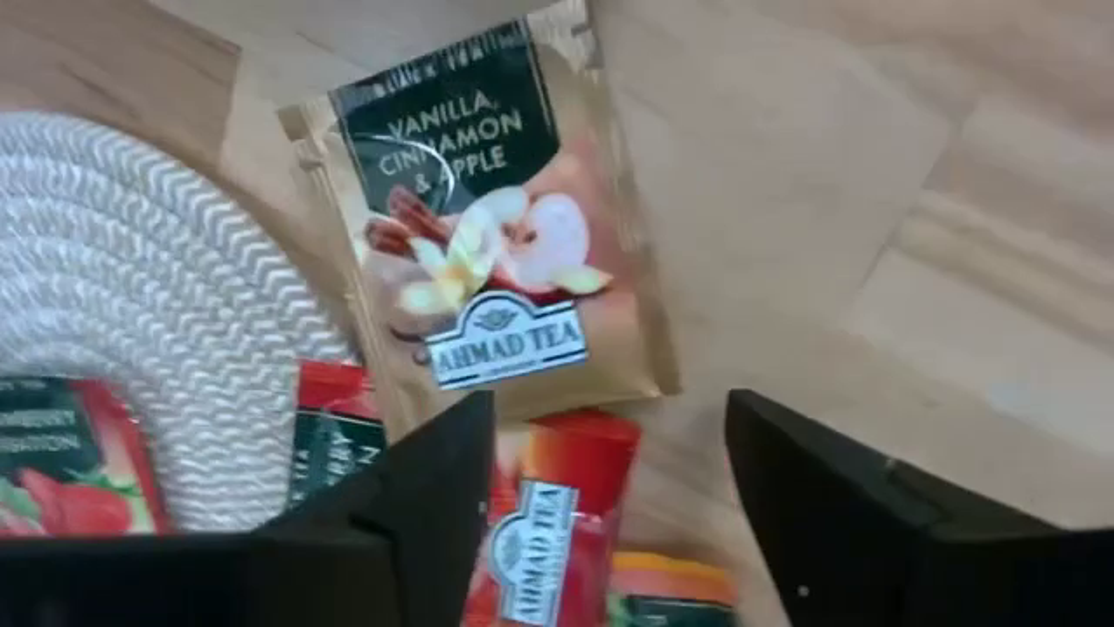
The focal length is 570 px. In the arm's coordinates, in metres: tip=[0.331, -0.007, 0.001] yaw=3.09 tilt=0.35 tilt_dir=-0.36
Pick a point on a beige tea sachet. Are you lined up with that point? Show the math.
Beige tea sachet: pixel (491, 262)
Where the gripper would land: (633, 391)
Gap right in the image ~ -0.030 m
Gap up in the image ~ 0.026 m
Image right, in the arm's axes = (cos(yaw), sin(yaw)) = (cos(3.09), sin(3.09)) = (-0.999, 0.052)
Image up, in the arm's axes = (-sin(yaw), cos(yaw)) = (-0.052, -0.999)
Move = gap right * image right + gap up * image up = -0.030 * (-0.999, 0.052) + 0.026 * (-0.052, -0.999) = (0.029, -0.028) m
New position = tip + move = (0.331, -0.007) + (0.029, -0.028) = (0.360, -0.035) m
Distance to move = sqrt(0.029**2 + (-0.028)**2) = 0.040 m
Lined up (within 0.02 m)? 0.040 >= 0.02, so no
